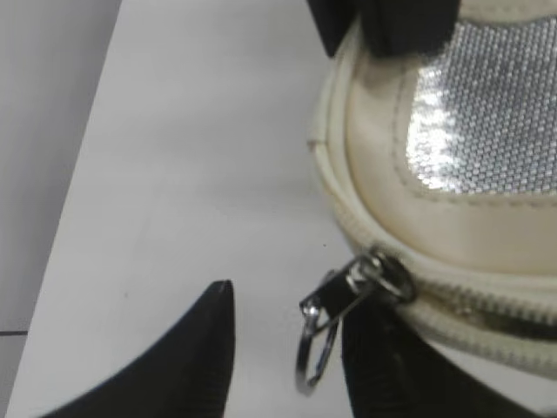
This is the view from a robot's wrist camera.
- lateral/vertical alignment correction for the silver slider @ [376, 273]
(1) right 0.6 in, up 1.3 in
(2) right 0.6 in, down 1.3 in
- 1
